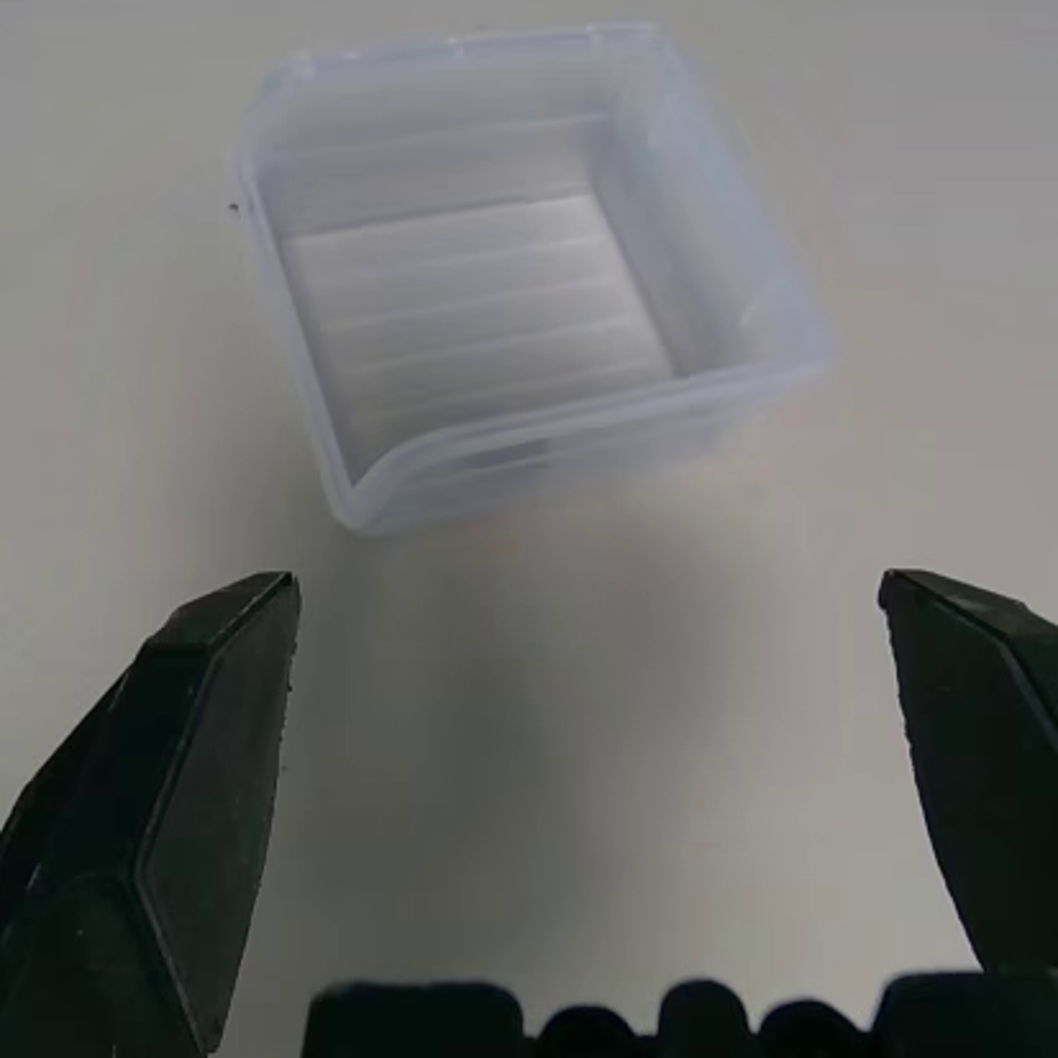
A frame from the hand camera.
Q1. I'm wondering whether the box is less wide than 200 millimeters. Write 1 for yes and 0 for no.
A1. 1

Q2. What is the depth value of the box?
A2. 201 millimeters.

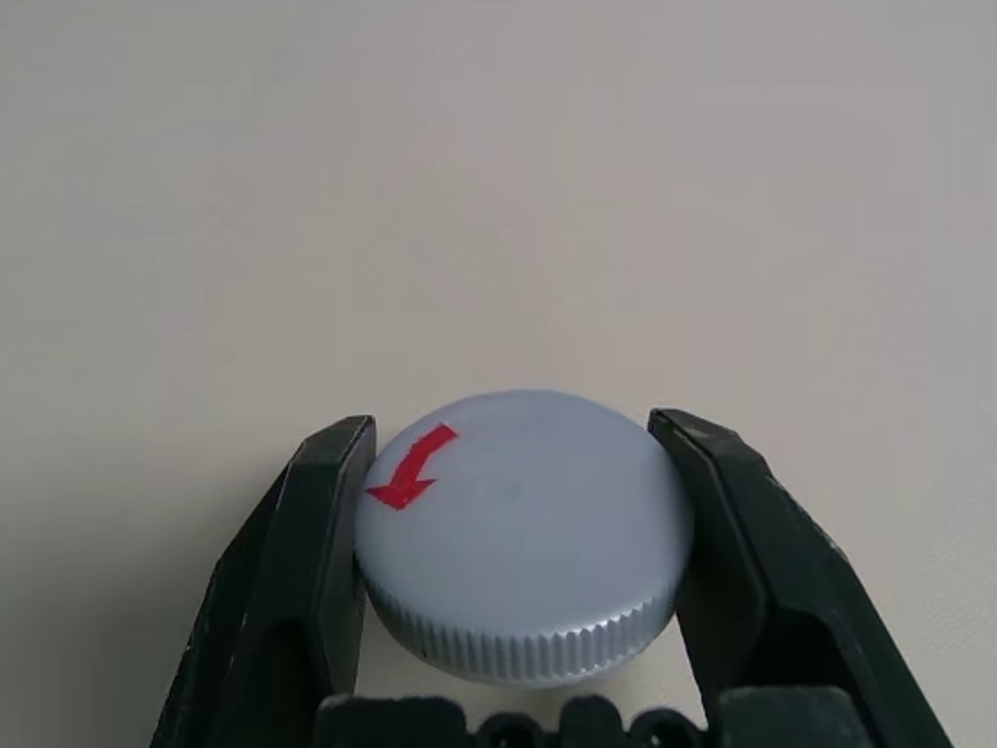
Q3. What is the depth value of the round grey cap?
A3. 94 millimeters.

